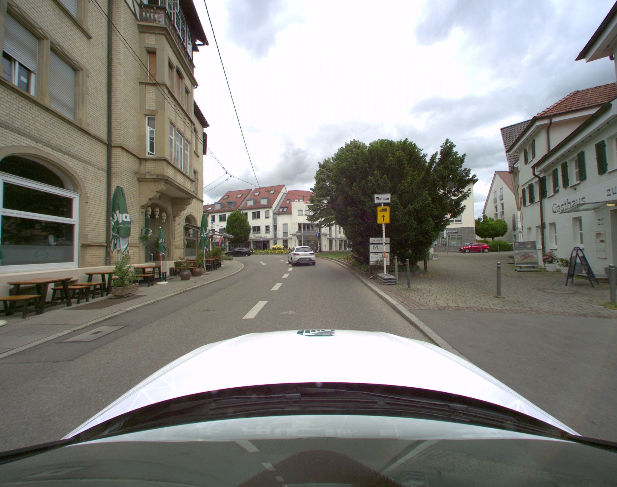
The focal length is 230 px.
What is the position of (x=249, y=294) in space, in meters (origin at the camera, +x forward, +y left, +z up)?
(7.31, 2.01, -1.65)

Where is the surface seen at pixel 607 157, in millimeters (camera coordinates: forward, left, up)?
(8137, -10389, 2955)

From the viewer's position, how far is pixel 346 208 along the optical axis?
436 inches

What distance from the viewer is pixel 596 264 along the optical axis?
8.81 m

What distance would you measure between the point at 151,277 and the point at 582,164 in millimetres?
18904

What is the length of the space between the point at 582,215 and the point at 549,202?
10.3 feet

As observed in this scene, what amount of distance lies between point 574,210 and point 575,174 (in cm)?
245

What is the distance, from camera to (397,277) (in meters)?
8.05

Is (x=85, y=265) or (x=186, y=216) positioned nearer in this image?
(x=85, y=265)

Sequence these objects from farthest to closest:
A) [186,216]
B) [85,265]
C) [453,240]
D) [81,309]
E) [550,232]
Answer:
[453,240] > [186,216] > [550,232] > [85,265] > [81,309]

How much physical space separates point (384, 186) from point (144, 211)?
35.7 ft

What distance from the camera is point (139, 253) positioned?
32.6 ft

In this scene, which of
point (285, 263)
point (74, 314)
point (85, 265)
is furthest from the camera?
point (285, 263)

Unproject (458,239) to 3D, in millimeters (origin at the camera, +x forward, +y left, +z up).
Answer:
(38626, -24297, 415)

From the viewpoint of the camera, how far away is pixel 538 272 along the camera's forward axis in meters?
10.8

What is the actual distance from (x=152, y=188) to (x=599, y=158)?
17.5 meters

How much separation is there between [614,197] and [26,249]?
58.9 feet

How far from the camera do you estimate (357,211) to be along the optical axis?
1026 cm

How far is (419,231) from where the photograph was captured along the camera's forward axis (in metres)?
9.32

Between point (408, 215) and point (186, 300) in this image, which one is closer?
point (186, 300)

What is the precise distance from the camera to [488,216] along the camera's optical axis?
3965 cm

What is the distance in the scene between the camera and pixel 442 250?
128 feet

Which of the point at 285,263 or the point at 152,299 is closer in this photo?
the point at 152,299
